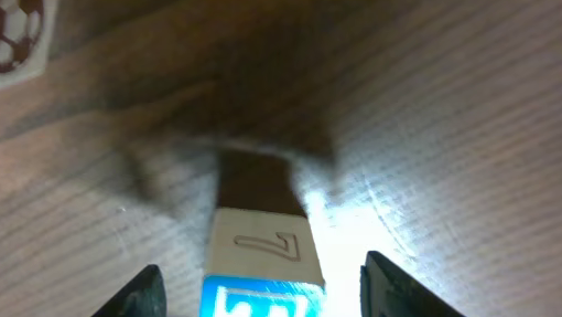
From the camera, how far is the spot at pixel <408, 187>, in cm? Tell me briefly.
Looks like 11.3 centimetres.
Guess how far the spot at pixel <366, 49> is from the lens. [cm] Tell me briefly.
Somewhere near 9.6 centimetres.
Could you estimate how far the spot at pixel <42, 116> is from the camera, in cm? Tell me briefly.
About 9.6 centimetres from the camera.
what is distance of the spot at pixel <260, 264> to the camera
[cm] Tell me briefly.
Roughly 9.1 centimetres.
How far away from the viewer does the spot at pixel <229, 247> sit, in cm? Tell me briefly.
Approximately 9.5 centimetres.
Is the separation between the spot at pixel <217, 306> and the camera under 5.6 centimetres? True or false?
false
